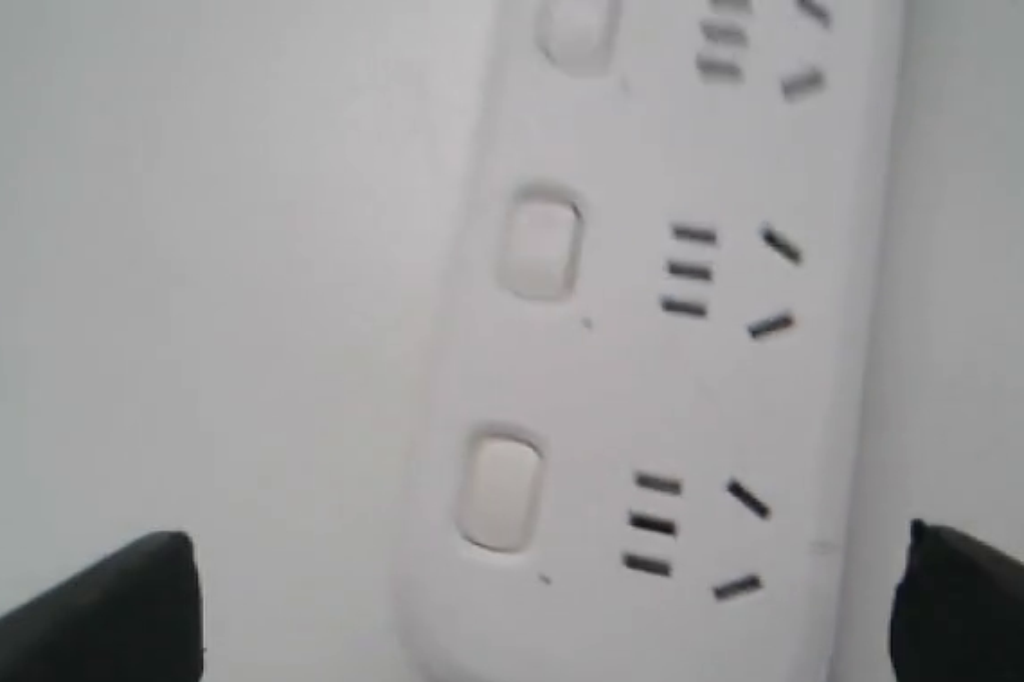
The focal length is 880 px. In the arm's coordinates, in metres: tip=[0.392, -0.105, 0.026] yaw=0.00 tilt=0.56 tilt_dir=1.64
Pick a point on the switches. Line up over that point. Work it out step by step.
Switches: pixel (499, 490)
Going straight down, the gripper lands at: (558, 619)
Error right in the image ≈ -0.010 m
Error up in the image ≈ 0.020 m
Image right, in the arm's axes = (cos(yaw), sin(yaw)) = (cos(0.00), sin(0.00)) = (1.000, 0.000)
Image up, in the arm's axes = (-sin(yaw), cos(yaw)) = (0.000, 1.000)
Move = error right × image right + error up × image up = -0.010 × (1.000, 0.000) + 0.020 × (0.000, 1.000) = (-0.010, 0.020) m
Goal = tip + move = (0.392, -0.105) + (-0.010, 0.020) = (0.382, -0.085) m
Length of the move = √((-0.010)² + 0.020²) = 0.022 m
Lined up already (within 0.02 m)? 0.022 ≥ 0.02, so no
